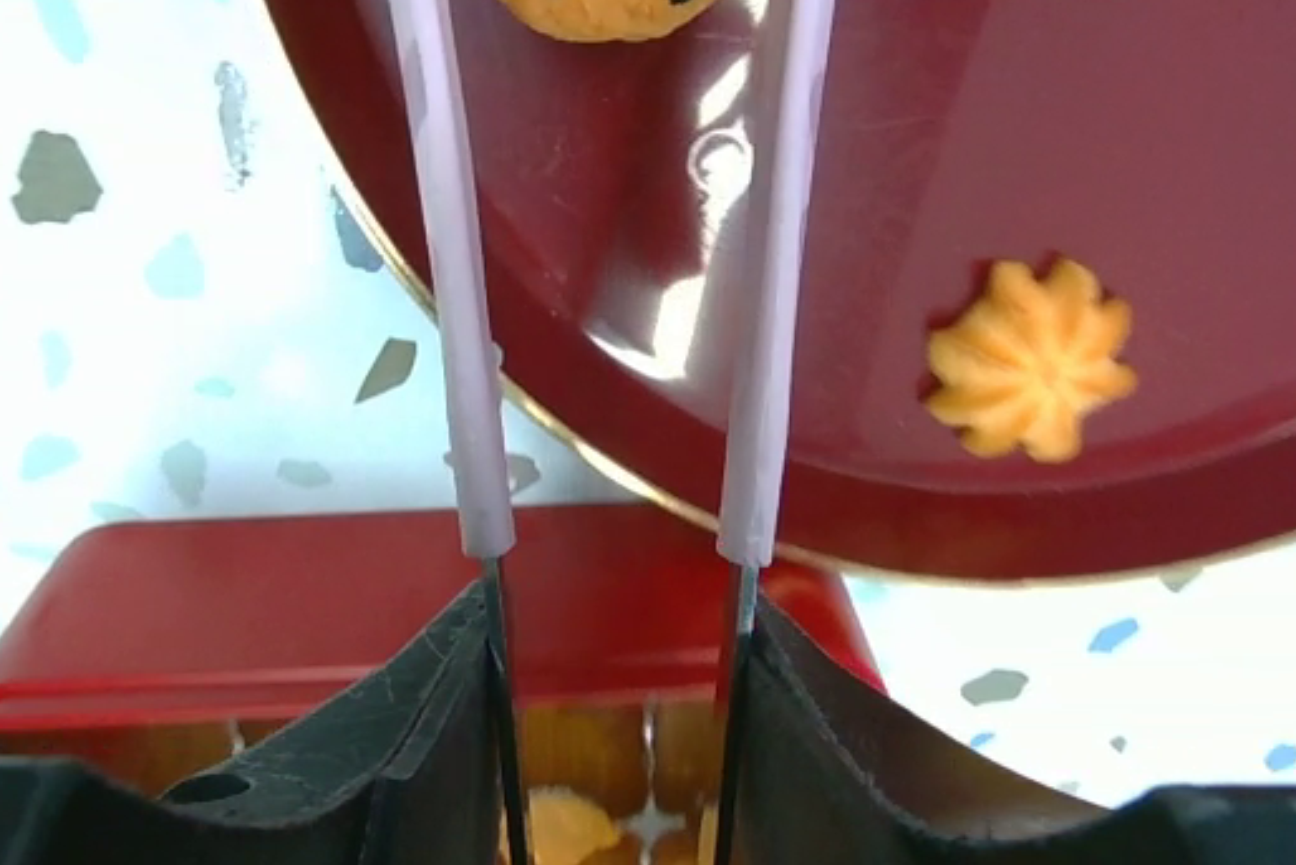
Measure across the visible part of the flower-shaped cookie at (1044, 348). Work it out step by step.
True span ≈ 4.0 cm
Edge pixels: (961, 439), (1098, 291)
Span in the image = √((1098 − 961)² + (439 − 291)²) = 202 px
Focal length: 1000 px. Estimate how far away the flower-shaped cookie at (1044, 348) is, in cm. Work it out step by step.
Depth = focal length × true span ÷ span in the image = 1000 × 4.0 ÷ 202 = 19.8 cm
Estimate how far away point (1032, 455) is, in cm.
21.8
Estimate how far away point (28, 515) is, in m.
0.22
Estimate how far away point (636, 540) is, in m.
0.21
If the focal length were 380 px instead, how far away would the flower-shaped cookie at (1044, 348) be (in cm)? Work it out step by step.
Depth = focal length × true span ÷ span in the image = 380 × 4.0 ÷ 202 = 7.5 cm
